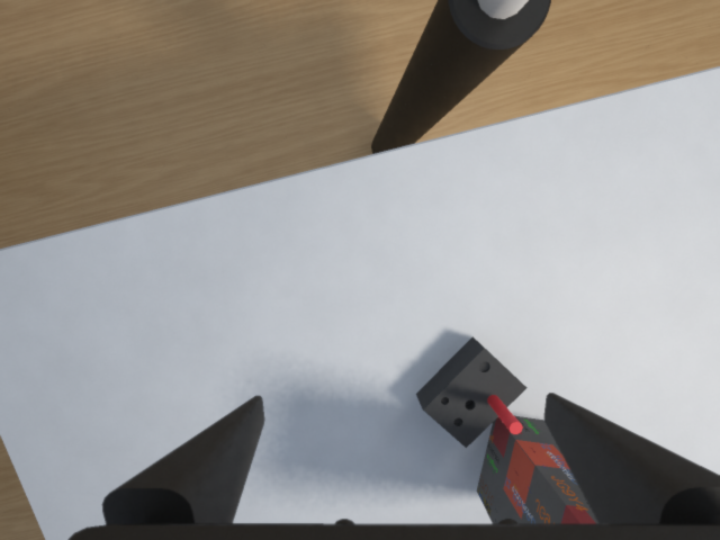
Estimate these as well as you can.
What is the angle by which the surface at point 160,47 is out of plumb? 90 degrees
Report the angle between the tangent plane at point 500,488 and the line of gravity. 0 degrees
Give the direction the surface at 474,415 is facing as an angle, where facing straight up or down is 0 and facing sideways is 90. 1 degree
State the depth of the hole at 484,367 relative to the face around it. 3 mm
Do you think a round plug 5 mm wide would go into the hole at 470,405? yep
